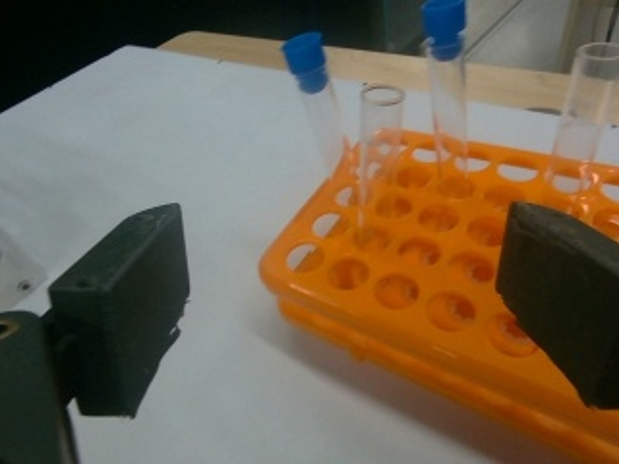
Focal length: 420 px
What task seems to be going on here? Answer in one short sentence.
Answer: A gripper seems to be handling test tubes in a rack.
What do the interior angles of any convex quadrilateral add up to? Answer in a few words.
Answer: 360 degrees
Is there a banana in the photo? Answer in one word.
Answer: No
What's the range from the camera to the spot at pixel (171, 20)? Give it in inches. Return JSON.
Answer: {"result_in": 42.4}
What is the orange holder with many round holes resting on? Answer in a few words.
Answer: A white tabletop surface
